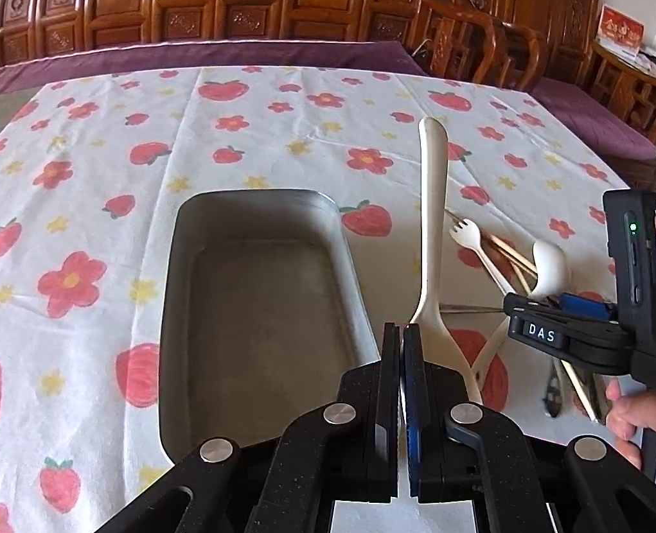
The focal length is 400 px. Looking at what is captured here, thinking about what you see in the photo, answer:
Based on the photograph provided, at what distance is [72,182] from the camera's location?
371 mm

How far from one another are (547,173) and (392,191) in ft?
0.83

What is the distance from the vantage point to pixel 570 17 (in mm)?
1147

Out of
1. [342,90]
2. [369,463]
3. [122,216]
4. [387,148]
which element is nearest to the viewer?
[369,463]

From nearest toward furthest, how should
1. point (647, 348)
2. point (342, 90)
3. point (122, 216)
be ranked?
1. point (647, 348)
2. point (122, 216)
3. point (342, 90)

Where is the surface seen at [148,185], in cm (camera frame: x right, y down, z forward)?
(-19.1, -7.9, 37.9)

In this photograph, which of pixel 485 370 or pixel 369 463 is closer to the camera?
pixel 369 463

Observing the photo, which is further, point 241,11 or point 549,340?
point 241,11

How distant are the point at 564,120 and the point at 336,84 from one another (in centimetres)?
69.6

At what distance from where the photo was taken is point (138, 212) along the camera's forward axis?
35.0 centimetres

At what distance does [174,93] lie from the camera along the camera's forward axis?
53.4cm

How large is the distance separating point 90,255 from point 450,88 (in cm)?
65.6

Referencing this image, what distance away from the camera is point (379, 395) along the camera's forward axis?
0.294 ft

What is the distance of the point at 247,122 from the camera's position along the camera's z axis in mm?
485

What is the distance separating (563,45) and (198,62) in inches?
54.58

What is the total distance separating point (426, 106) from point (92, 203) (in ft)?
1.65

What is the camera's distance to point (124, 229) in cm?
33.3

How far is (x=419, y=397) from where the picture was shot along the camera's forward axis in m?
0.09

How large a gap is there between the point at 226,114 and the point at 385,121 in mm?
222

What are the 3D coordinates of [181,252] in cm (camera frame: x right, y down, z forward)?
(-10.9, -0.9, 27.9)

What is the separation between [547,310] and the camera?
20.7 cm

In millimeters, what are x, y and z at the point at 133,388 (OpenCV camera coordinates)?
(-134, 83, 236)
